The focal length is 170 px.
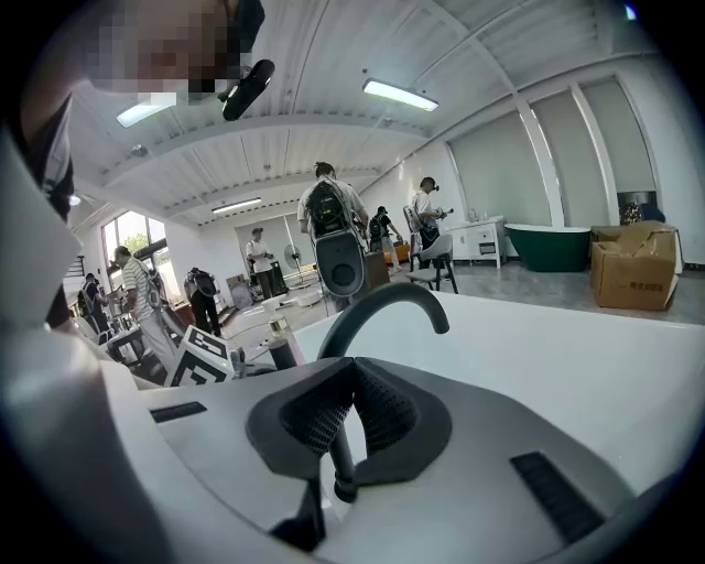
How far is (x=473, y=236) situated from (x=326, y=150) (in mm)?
3263

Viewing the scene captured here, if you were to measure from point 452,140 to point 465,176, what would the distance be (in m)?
0.83

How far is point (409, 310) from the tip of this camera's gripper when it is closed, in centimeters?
87.6

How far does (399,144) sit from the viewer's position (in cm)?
320.9

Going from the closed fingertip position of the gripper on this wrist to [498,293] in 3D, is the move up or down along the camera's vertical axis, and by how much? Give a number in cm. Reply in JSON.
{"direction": "down", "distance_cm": 14.8}

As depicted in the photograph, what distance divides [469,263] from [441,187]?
5.698 ft

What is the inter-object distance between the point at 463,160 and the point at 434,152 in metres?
0.67

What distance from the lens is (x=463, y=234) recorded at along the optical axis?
8.710 feet

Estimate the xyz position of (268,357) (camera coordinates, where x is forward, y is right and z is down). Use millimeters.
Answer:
(1611, -934, 891)

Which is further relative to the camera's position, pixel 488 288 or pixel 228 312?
pixel 228 312

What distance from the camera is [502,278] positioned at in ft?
6.14

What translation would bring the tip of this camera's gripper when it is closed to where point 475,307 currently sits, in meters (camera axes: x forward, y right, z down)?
(0.481, 0.500, 0.076)

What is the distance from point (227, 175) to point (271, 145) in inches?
46.42

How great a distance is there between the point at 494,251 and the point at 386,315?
256.1 cm

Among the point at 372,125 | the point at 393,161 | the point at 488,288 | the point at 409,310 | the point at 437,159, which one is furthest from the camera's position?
the point at 393,161

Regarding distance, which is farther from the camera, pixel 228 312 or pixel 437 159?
pixel 228 312

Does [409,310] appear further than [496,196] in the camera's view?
No

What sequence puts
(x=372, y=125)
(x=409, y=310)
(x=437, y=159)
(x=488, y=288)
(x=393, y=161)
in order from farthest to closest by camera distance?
(x=393, y=161)
(x=437, y=159)
(x=372, y=125)
(x=488, y=288)
(x=409, y=310)

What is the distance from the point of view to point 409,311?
2.985 ft

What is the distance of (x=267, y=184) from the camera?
11.088 feet

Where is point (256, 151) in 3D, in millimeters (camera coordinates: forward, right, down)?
(2271, -1696, -2168)

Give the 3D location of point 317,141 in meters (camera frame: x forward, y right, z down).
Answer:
(2.577, -0.664, -2.489)

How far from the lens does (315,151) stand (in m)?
2.89

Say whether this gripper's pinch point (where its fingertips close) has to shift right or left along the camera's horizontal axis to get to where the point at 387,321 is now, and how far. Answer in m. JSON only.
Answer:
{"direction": "right", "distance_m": 0.195}

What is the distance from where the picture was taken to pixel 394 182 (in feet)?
13.90

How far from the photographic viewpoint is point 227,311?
4.21m

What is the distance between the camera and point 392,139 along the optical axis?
116.26 inches
